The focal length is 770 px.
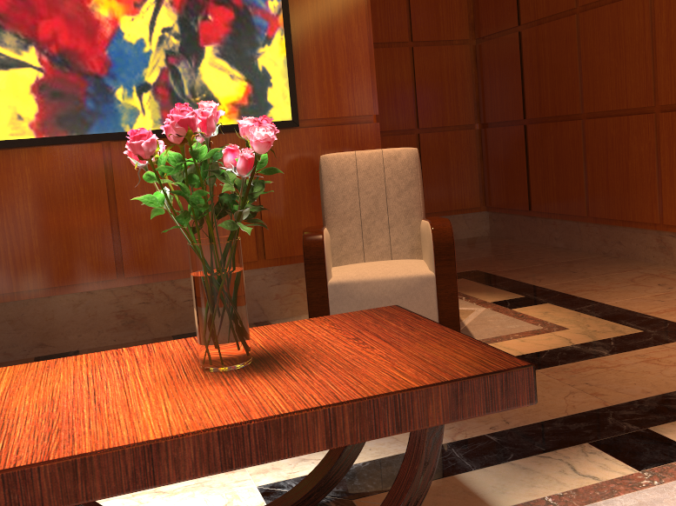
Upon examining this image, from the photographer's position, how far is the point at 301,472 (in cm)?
245

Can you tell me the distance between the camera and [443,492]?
2232mm

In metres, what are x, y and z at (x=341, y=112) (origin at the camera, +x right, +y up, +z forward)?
(0.02, 0.84, 4.59)

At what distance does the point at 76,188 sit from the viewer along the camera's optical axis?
4.16 metres

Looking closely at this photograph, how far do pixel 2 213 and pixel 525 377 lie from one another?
3.31 metres

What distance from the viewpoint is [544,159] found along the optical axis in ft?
21.0

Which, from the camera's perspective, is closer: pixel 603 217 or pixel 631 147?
pixel 631 147

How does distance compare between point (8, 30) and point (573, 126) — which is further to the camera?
point (573, 126)

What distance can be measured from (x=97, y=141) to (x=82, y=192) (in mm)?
295

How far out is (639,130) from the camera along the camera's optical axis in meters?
5.27

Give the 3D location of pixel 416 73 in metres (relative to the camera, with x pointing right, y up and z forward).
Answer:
(0.73, 1.66, 7.06)

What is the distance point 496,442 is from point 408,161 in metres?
1.94

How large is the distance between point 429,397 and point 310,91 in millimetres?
3272

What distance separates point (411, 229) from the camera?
13.5ft

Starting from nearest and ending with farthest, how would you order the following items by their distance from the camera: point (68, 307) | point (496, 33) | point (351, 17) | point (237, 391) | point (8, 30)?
point (237, 391) < point (8, 30) < point (68, 307) < point (351, 17) < point (496, 33)

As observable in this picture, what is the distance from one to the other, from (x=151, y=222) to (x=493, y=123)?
154 inches

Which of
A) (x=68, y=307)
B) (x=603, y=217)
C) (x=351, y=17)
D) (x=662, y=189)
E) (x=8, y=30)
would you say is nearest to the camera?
(x=8, y=30)

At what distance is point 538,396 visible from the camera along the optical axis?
2.95 metres

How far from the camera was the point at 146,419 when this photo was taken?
1455 millimetres

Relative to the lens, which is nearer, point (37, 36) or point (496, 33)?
point (37, 36)

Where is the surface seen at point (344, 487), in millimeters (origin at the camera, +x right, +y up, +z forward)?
(21, -695, 2322)

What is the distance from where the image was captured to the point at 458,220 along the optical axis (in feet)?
24.3

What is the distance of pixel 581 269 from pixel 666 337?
1869 mm
